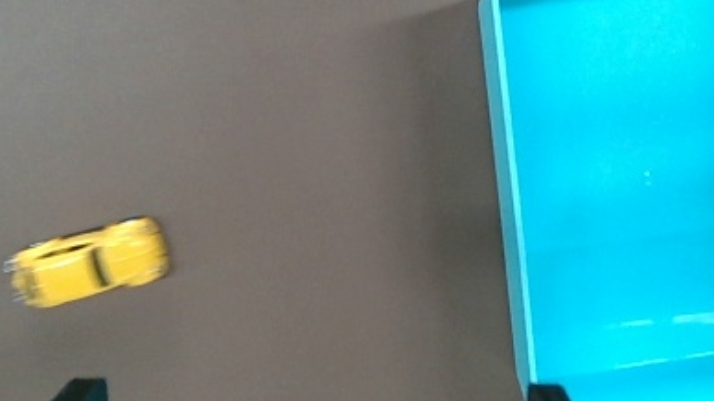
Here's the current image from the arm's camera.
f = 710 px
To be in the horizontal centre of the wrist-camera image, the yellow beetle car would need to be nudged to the right.
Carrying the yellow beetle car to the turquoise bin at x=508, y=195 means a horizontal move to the right in the frame.
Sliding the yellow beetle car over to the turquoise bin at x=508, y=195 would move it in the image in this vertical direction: up.
